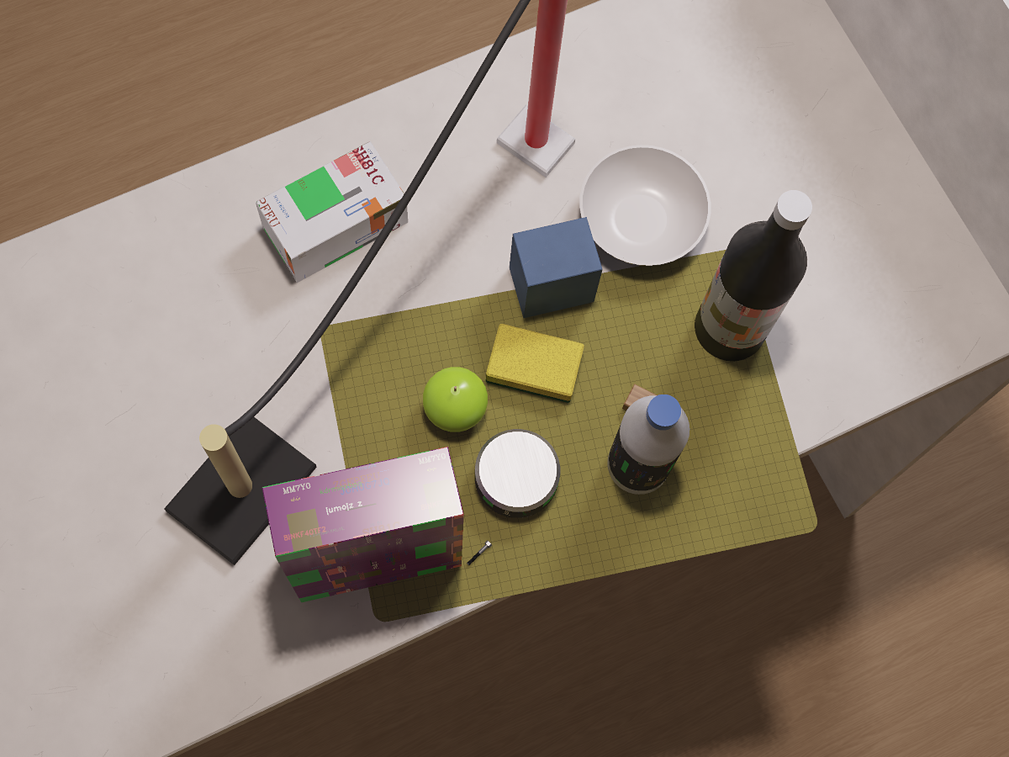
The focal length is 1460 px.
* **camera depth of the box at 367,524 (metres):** 1.22
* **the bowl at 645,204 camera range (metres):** 1.57
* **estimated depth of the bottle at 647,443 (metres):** 1.34
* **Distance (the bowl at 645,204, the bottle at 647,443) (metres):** 0.34
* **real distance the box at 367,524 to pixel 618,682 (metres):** 1.09
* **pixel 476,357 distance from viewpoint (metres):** 1.52
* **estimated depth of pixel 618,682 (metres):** 2.22
